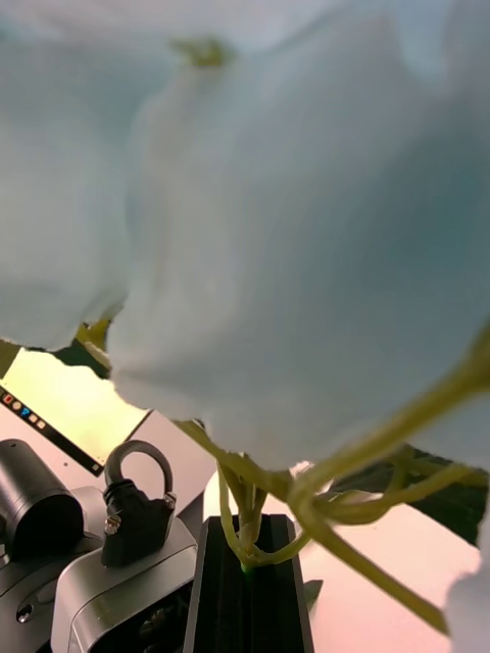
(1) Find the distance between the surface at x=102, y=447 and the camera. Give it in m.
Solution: ~1.70m
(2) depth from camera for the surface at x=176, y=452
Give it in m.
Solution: ~2.54m
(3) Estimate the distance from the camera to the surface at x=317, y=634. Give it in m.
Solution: ~0.44m
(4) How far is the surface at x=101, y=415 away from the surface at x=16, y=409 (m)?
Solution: ~0.33m
